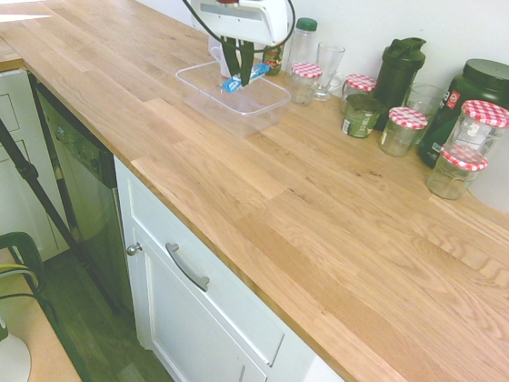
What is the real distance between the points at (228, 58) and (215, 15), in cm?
8.3
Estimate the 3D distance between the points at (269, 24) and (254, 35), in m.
0.041
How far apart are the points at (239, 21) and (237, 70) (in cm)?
10.9
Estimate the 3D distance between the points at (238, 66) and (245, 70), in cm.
3.2
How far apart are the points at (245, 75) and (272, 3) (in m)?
0.159
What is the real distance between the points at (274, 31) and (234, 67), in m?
0.138
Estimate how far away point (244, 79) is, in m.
0.686
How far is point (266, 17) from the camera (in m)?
0.566
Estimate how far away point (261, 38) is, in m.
0.597
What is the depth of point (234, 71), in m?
0.691
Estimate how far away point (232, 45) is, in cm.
66.0
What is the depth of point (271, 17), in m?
0.556
